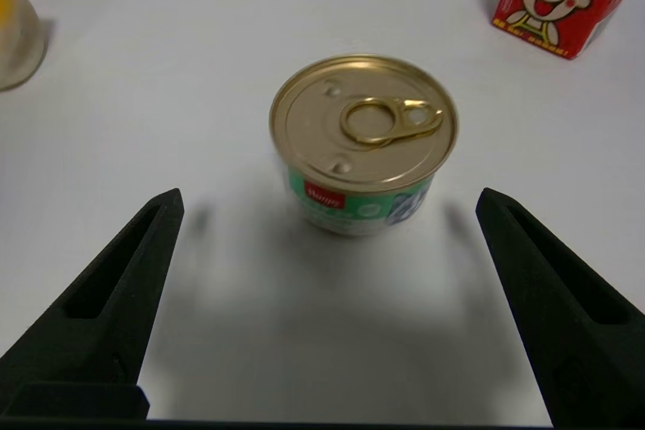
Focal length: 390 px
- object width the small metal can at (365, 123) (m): 0.064
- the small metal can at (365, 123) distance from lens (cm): 13.8
